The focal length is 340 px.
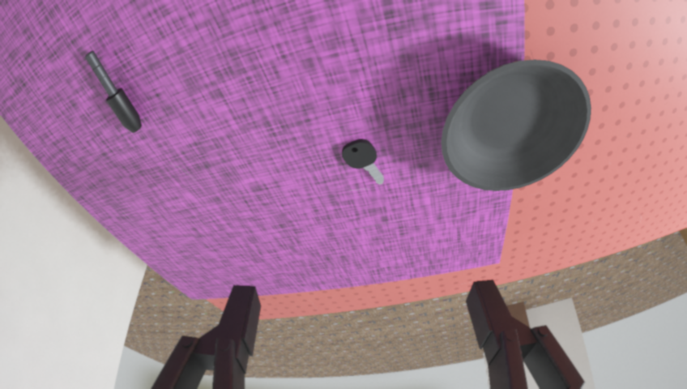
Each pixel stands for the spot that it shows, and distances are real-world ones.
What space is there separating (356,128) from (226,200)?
113 millimetres

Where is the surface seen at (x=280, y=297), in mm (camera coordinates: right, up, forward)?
(-71, -116, 370)

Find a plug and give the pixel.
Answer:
(115, 96)

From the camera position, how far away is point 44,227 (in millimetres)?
387

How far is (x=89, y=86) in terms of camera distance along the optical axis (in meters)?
0.163

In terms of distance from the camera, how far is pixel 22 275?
33.0 cm

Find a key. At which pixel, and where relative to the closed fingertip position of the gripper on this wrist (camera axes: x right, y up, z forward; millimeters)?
(362,157), offset (2, 65, 65)

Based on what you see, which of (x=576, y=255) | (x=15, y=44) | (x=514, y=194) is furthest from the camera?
(x=576, y=255)

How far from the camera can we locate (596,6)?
4.96 inches

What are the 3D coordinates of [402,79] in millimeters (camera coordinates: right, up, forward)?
(30, 60, 169)

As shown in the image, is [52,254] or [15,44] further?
[52,254]

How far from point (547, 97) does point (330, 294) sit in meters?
0.286

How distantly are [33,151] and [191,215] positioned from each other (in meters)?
0.153

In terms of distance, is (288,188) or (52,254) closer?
(288,188)

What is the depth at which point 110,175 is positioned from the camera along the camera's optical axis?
22.1 centimetres

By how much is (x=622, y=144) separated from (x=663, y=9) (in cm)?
10.8

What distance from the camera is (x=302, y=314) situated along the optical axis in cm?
40.6

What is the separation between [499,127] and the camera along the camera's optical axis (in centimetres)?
18.5

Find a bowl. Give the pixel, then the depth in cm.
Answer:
(516, 125), 18.3 cm

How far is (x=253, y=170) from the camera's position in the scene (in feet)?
0.719
